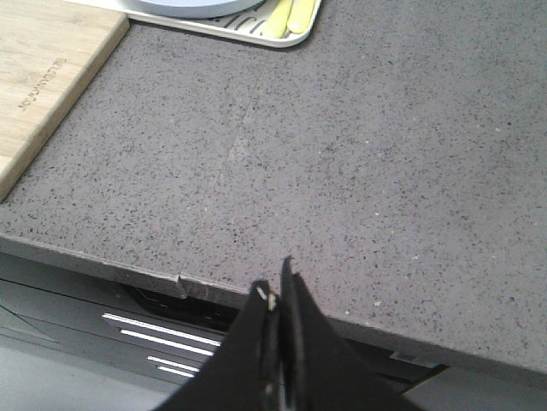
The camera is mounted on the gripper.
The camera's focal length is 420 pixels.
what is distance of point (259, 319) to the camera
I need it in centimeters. About 9.0 cm from the camera.
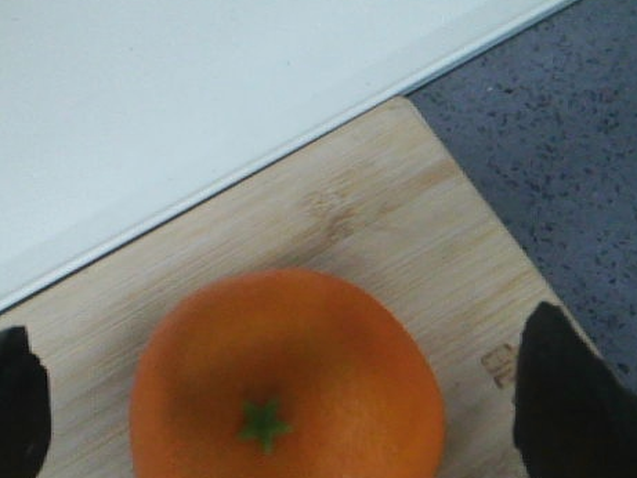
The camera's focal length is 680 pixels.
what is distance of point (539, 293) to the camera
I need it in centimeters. About 20.2 cm from the camera.
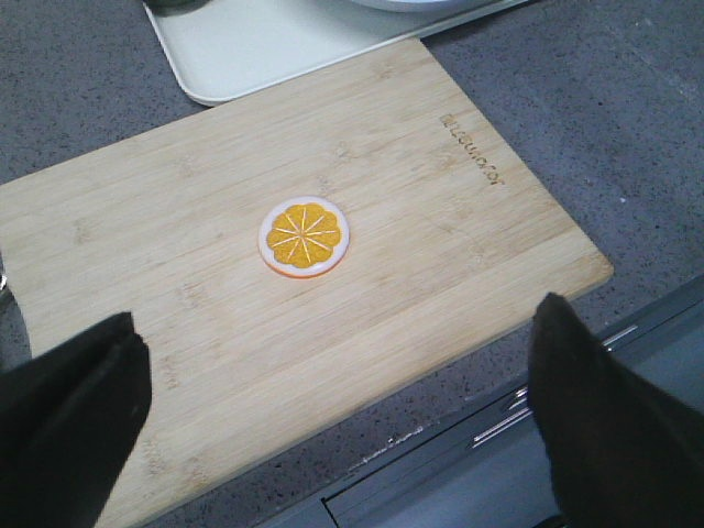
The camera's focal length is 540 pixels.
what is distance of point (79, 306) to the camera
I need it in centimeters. About 31.7 cm from the camera.
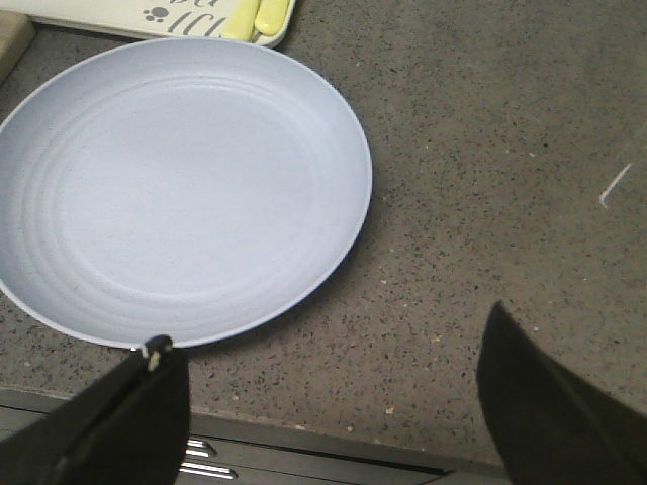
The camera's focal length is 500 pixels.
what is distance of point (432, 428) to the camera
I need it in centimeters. About 25.3 cm from the camera.
